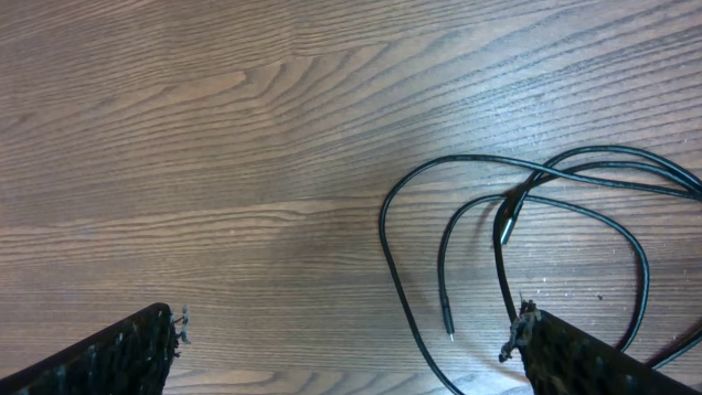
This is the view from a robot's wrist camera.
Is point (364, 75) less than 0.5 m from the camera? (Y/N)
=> Y
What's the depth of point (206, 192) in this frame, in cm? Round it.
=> 34 cm
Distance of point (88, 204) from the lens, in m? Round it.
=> 0.38 m
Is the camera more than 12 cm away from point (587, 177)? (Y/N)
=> Y
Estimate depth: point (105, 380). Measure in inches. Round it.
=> 3 in
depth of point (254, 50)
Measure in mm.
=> 321 mm
